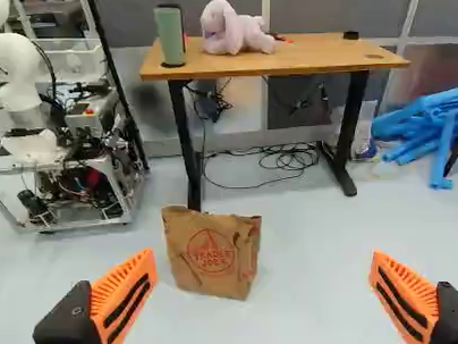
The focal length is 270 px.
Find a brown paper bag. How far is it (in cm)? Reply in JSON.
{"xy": [213, 252], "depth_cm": 101.8}
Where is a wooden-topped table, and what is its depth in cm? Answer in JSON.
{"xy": [315, 56], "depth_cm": 113.8}
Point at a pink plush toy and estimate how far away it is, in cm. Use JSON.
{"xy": [235, 30], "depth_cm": 107.5}
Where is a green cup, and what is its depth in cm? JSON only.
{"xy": [170, 34], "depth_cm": 98.0}
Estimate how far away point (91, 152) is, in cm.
109.1
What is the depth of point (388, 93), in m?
1.851
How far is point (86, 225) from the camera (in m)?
1.245
